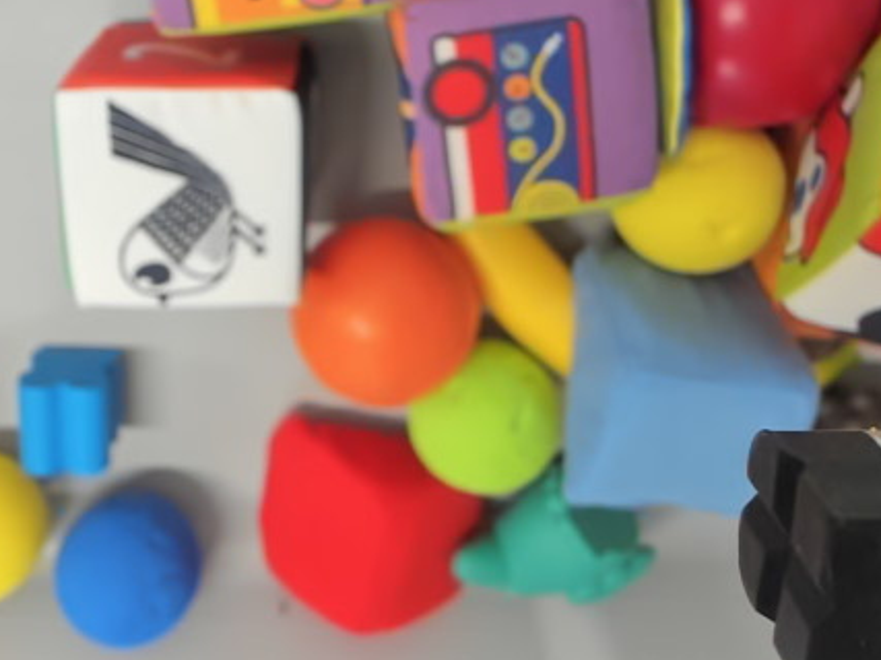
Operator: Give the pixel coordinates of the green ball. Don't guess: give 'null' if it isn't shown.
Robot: (487, 415)
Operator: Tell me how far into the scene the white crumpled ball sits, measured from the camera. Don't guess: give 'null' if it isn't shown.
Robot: null
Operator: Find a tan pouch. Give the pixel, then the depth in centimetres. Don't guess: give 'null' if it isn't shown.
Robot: null
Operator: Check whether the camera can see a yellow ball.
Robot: yes
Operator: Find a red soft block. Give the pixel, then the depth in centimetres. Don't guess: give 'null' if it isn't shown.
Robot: (362, 520), 41.8 cm
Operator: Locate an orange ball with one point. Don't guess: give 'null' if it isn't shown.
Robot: (384, 310)
